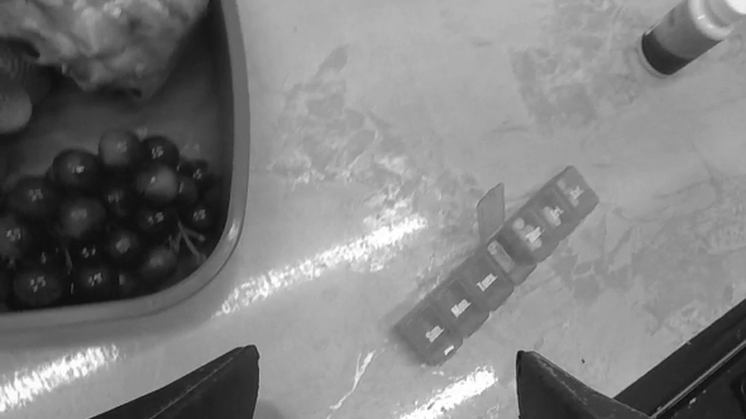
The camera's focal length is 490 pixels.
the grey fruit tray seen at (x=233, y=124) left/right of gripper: left
